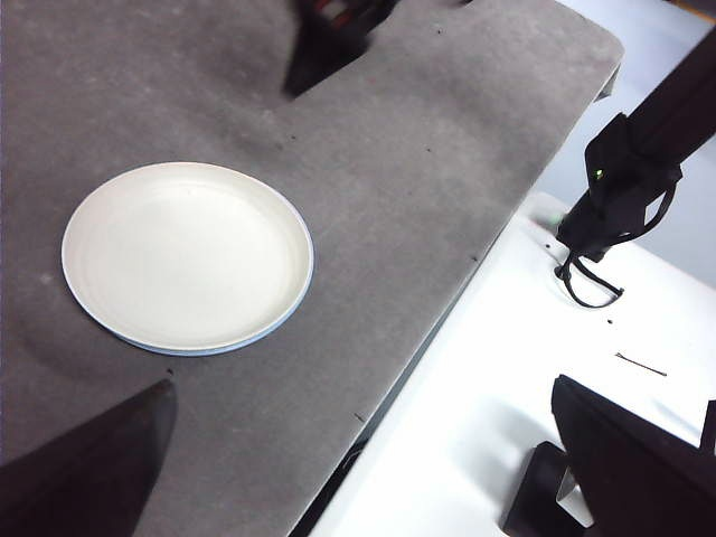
**Question:** How far is the white plate at [187, 256] displaced sideways from the gripper fingers? (Unit: cm) Format: JSON Count left as positive.
**Answer:** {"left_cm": 16.6}

